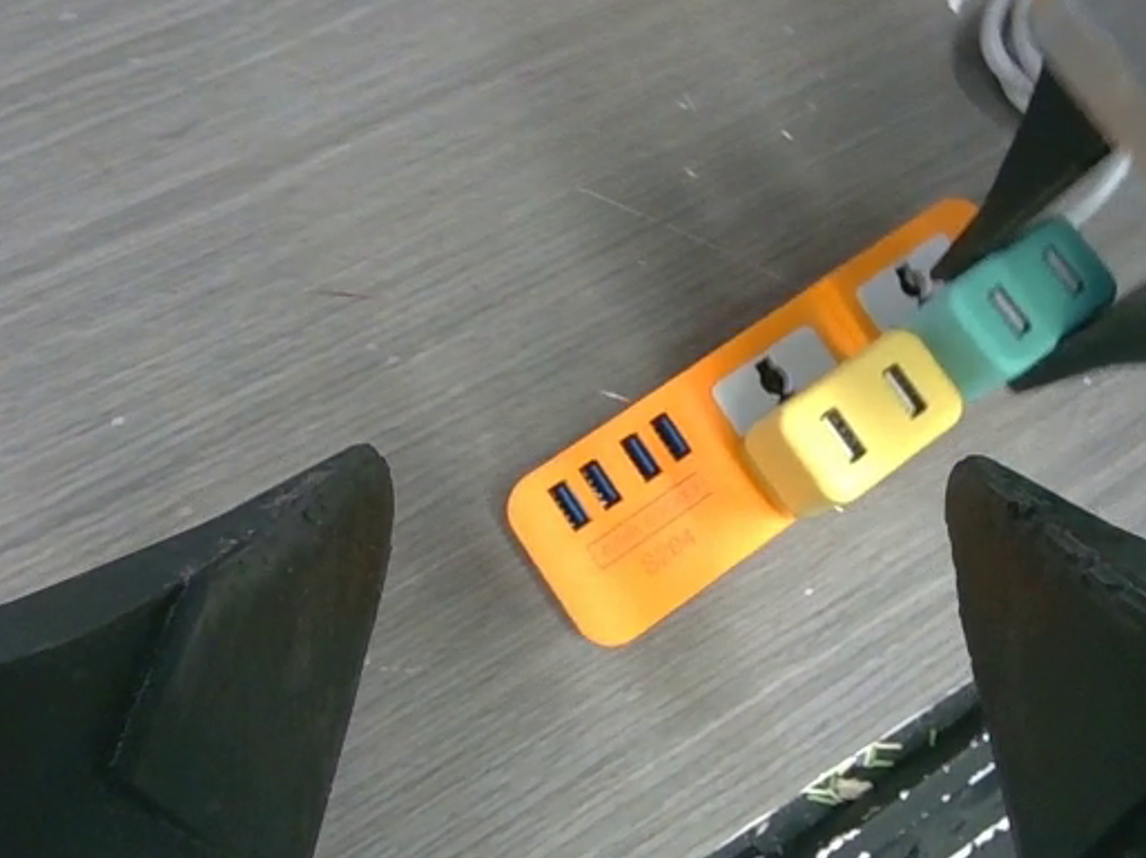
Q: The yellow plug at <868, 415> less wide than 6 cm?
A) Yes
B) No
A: A
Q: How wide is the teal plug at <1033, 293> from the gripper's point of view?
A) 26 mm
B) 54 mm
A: A
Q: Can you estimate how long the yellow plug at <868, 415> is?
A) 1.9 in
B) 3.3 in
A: A
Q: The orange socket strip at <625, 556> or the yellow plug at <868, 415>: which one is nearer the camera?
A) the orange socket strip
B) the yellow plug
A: B
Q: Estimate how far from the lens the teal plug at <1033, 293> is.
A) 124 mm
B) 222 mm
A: B
